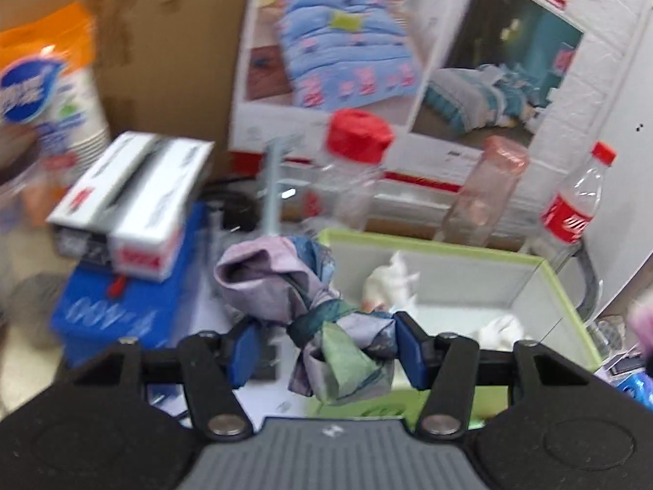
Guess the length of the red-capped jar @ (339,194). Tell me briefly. In real life, the red-capped jar @ (339,194) is about 10.8 centimeters long.
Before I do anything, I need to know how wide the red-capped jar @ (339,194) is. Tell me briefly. The true width of the red-capped jar @ (339,194) is 5.9 centimeters.
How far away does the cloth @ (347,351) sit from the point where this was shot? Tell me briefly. The z-distance from the camera to the cloth @ (347,351) is 11.9 centimeters.
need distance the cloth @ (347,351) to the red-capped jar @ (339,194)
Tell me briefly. From the cloth @ (347,351) to the red-capped jar @ (339,194) it is 21.2 centimeters.
